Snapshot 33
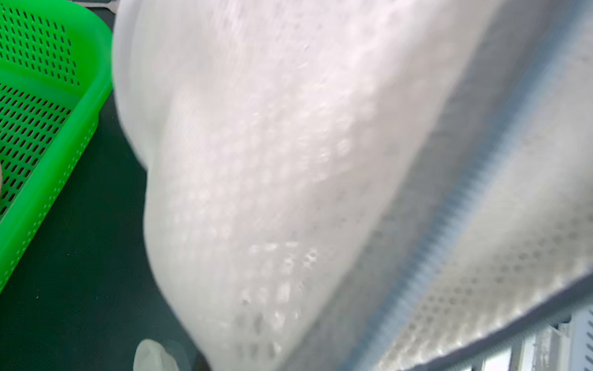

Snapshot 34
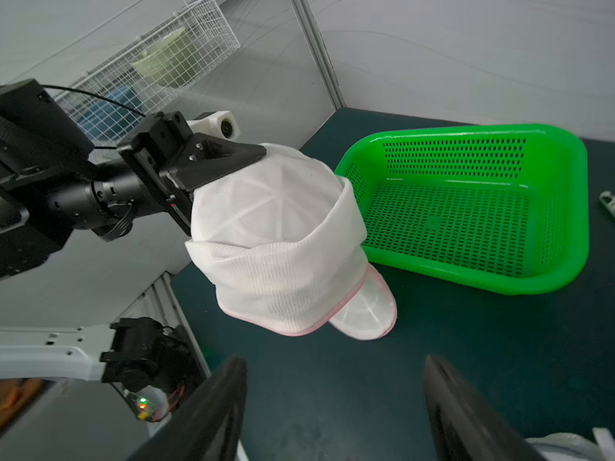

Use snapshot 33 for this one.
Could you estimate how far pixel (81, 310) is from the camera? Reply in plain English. From the lens, pixel (81, 310) is about 25.3 cm away.
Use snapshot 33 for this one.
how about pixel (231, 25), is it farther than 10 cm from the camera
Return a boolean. False
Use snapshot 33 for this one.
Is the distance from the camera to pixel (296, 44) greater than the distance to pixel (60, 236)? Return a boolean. False
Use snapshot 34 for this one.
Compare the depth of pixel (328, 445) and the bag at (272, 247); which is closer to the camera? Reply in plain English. Of pixel (328, 445) and the bag at (272, 247), the camera is closer to the bag at (272, 247).
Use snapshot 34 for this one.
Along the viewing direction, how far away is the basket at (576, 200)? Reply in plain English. The basket at (576, 200) is at a depth of 28.3 cm.
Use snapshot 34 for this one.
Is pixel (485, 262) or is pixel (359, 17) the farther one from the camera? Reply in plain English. Ranking pixel (485, 262) and pixel (359, 17) by depth, the farther comes out as pixel (359, 17).
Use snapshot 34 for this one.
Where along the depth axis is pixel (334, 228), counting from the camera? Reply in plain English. The camera sees pixel (334, 228) at a depth of 20.8 cm.
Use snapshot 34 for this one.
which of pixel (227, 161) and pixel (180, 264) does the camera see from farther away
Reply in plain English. Out of pixel (227, 161) and pixel (180, 264), the one further from the camera is pixel (180, 264).
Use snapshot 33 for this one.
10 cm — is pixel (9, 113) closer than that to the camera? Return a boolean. False
